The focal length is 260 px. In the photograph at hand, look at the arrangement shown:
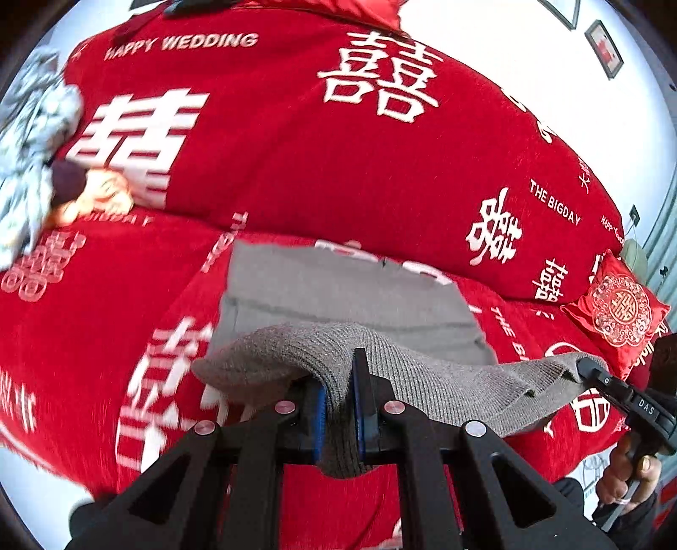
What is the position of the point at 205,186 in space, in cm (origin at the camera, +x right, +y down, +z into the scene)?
(-27.1, -20.4, 44.2)

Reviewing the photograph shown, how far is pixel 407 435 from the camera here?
2.61 inches

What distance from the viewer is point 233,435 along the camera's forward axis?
0.068 m

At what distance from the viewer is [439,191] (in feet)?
1.641

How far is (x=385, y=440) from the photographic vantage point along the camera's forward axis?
70 millimetres

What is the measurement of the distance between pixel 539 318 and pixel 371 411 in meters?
0.789

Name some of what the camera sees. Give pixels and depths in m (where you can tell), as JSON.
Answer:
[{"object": "red cover", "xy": [296, 169], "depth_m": 0.460}, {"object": "grey knit garment", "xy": [339, 292], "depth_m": 0.404}, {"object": "red embroidered cushion", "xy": [618, 313]}]

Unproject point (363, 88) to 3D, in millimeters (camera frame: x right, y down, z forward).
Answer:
(45, -400, 408)

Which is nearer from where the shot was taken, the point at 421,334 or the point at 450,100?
the point at 421,334

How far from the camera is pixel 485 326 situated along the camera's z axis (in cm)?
46.2

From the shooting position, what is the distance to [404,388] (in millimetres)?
130

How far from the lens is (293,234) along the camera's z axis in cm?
54.2

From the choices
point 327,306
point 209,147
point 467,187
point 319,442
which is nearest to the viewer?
point 319,442

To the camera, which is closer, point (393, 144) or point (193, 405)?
point (193, 405)

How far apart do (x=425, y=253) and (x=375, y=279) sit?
0.180 m

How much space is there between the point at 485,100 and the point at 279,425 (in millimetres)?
715

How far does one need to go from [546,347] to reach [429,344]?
448 mm

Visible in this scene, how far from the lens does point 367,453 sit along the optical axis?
6.7cm
